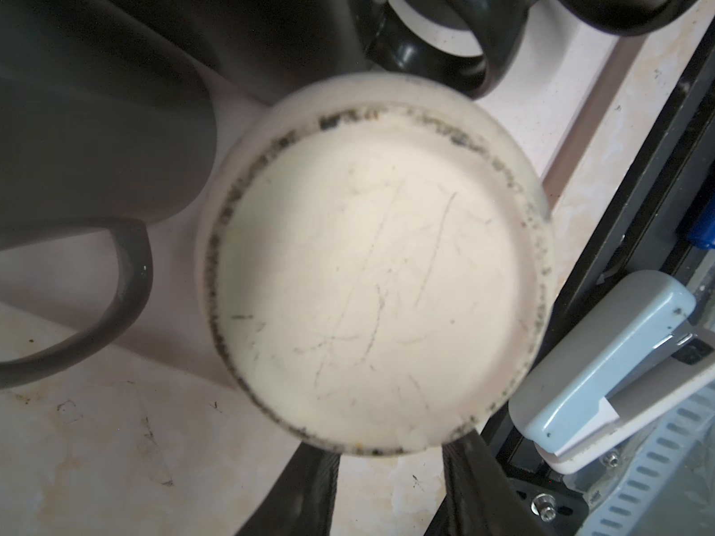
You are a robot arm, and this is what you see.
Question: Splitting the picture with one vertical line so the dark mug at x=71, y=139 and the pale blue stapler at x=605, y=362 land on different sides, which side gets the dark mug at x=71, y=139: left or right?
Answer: left

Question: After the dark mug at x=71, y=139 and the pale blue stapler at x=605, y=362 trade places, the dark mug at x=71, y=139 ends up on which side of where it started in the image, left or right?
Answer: right

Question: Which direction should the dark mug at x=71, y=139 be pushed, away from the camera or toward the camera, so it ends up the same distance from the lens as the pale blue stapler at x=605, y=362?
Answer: away from the camera

